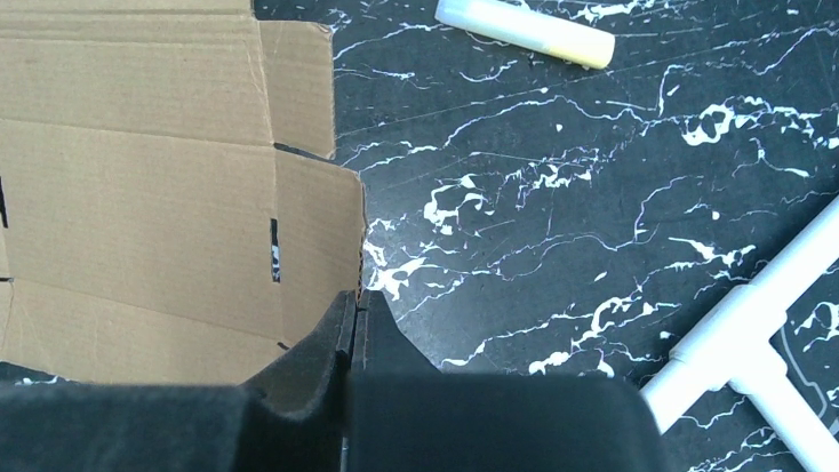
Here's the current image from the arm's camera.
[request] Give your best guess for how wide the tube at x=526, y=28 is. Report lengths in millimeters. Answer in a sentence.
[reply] In reality, the tube at x=526, y=28 is 24 mm wide.
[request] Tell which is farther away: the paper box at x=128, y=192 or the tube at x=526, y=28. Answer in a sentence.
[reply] For the paper box at x=128, y=192 versus the tube at x=526, y=28, the deeper object is the tube.
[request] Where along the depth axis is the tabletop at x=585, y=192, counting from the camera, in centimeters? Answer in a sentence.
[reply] Looking through the camera, the tabletop at x=585, y=192 is about 32.9 cm away.
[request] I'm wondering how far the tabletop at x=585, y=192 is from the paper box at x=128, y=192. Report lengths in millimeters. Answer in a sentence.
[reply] Taking depth into account, the paper box at x=128, y=192 and the tabletop at x=585, y=192 are 271 mm apart.
